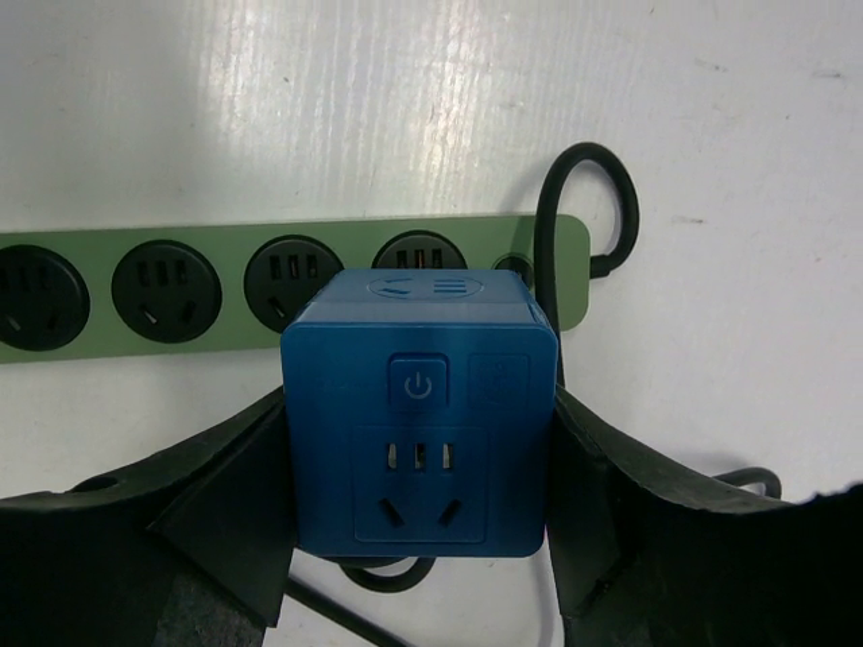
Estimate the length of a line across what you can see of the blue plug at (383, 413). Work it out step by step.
True size ≈ 5.7 cm
Edges: (287, 413), (552, 413)
Size in the image = 552 - 287 = 265 px
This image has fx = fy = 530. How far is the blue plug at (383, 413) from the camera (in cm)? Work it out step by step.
Depth = focal length × true size / size in the image = 530 × 5.7 / 265 = 11.4 cm
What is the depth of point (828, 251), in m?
0.246
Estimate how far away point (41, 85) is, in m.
0.192
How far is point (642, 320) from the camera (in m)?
0.241
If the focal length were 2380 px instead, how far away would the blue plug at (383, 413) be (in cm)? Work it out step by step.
Depth = focal length × true size / size in the image = 2380 × 5.7 / 265 = 51.2 cm
